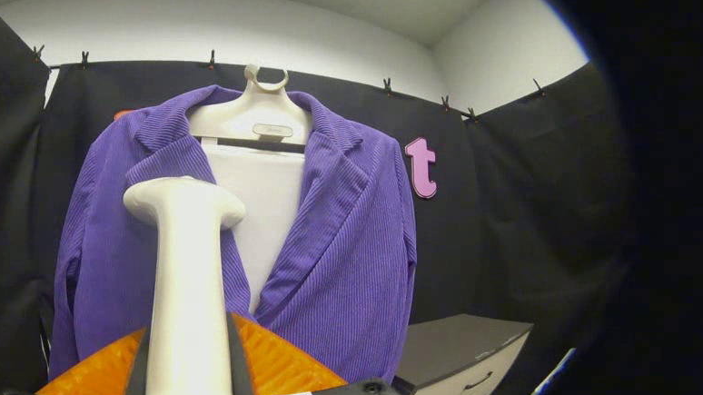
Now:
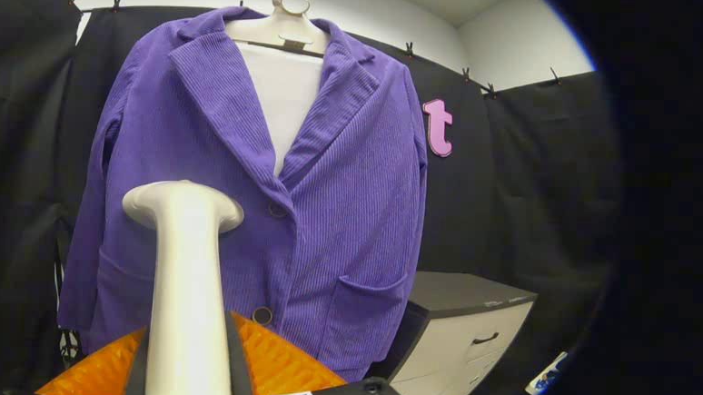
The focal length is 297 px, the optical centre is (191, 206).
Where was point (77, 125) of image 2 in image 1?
[51, 196]
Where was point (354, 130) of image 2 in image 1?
[339, 247]
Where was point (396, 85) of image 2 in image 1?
[386, 174]
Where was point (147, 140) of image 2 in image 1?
[111, 281]
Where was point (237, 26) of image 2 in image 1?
[206, 114]
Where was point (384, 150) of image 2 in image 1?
[371, 260]
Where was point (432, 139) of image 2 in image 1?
[416, 182]
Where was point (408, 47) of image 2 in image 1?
[385, 84]
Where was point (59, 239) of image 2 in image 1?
[42, 312]
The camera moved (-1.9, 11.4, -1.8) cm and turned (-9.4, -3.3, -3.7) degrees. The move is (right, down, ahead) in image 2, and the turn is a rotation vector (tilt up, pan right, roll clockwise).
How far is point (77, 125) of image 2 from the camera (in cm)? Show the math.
Match in image 1: (51, 196)
Lens distortion: too large to triangulate
Depth by eye ≈ 108.8 cm
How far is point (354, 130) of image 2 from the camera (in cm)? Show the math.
Match in image 1: (339, 247)
Lens distortion: too large to triangulate
Depth by eye ≈ 29.5 cm
